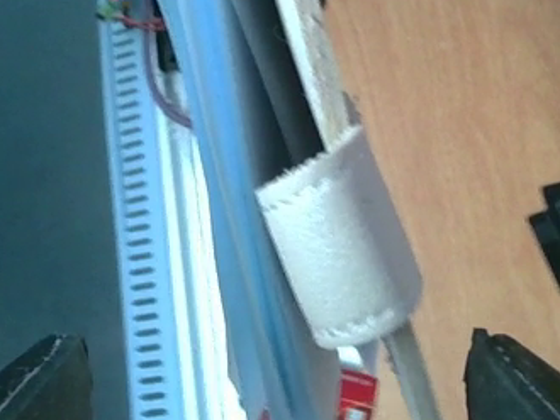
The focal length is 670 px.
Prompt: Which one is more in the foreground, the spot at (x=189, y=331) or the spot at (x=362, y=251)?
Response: The spot at (x=362, y=251).

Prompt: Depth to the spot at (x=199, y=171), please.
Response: 49.7 cm.

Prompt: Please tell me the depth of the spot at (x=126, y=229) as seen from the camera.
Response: 51.1 cm.

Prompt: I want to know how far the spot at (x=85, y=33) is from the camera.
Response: 55.1 cm.

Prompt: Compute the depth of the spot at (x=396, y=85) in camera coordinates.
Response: 46.8 cm.

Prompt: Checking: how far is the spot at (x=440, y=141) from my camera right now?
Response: 45.4 cm.

